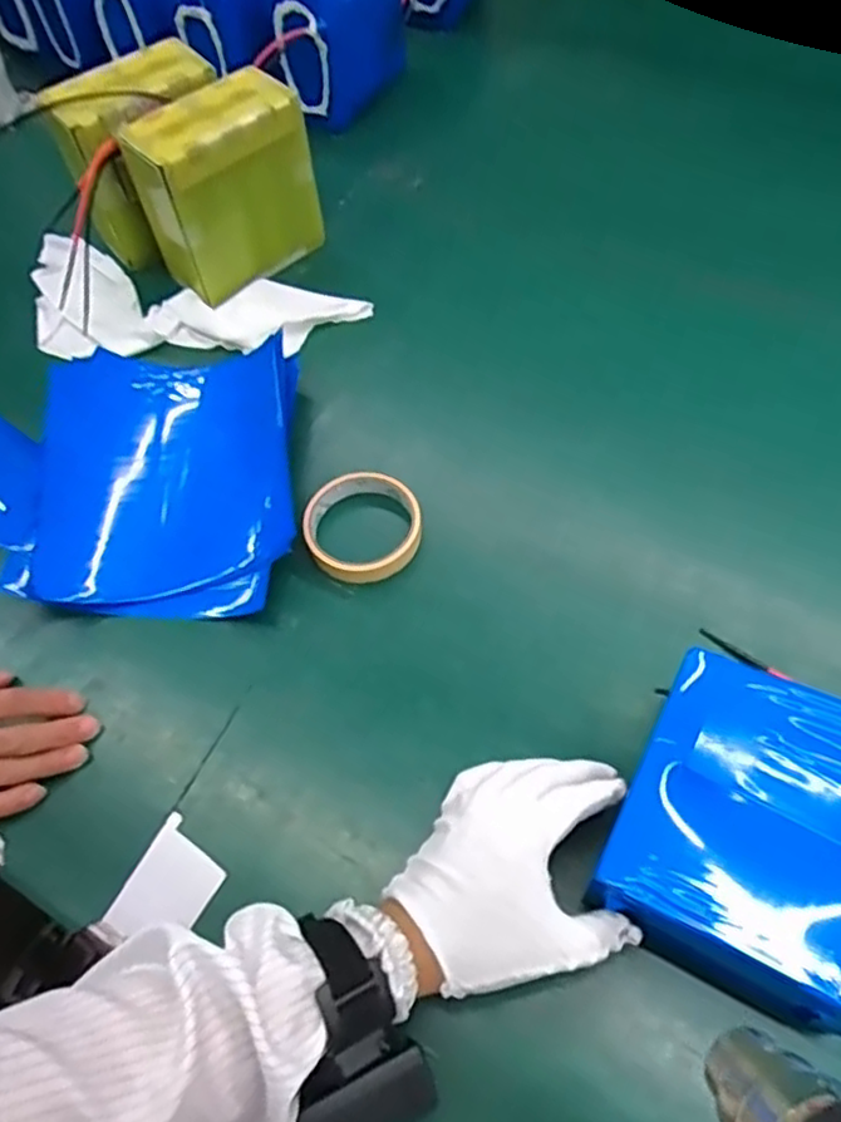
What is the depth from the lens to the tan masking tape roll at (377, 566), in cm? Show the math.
Edges: (301, 528), (422, 528)
Real span across the line of sight ≈ 9.2 cm
Span in the image = 422 - 301 = 121 px
Focal length ≈ 790 px
Distance = focal length · real span / span in the image = 790 · 9.2 / 121 = 60.1 cm
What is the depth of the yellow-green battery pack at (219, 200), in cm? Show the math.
Edges: (194, 91), (273, 274)
Real span across the line of sight ≈ 18.1 cm
Span in the image = √((273 - 194)² + (274 - 91)²) = 199 px
Distance = focal length · real span / span in the image = 790 · 18.1 / 199 = 71.9 cm
